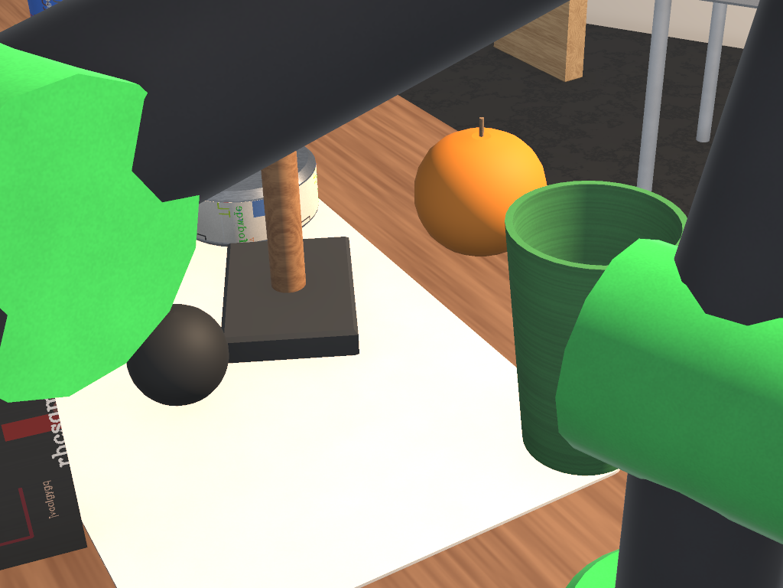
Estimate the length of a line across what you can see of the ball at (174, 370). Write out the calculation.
True size ≈ 4.4 cm
Opposite edges: (152, 399), (215, 320)
Size in pixels = √((215 - 152)² + (399 - 320)²) = 101 px
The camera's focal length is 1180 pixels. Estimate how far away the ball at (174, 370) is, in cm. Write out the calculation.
Distance from the camera = focal length × true size / size in pixels = 1180 × 4.4 / 101 = 51.4 cm
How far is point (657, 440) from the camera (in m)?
0.308
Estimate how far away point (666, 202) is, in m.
0.468
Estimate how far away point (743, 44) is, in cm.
294.7
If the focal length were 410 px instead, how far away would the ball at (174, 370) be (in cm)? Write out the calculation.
Distance from the camera = focal length × true size / size in pixels = 410 × 4.4 / 101 = 17.9 cm
